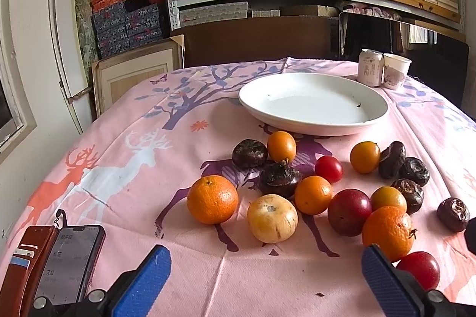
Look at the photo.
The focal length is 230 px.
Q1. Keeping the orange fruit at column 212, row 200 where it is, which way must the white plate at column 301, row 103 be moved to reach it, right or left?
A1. Left

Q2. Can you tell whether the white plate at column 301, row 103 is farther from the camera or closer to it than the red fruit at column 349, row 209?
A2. Farther

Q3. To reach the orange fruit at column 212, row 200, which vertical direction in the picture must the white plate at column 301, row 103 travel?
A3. Down

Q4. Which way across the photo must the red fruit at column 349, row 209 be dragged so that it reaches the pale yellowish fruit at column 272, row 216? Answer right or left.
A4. Left

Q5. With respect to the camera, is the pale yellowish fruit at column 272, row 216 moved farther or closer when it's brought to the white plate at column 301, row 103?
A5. Farther

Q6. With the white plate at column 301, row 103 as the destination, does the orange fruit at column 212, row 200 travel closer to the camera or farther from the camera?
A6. Farther

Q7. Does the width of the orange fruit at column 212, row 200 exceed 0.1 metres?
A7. No

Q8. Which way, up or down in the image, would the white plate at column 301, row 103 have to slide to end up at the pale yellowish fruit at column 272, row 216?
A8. Down

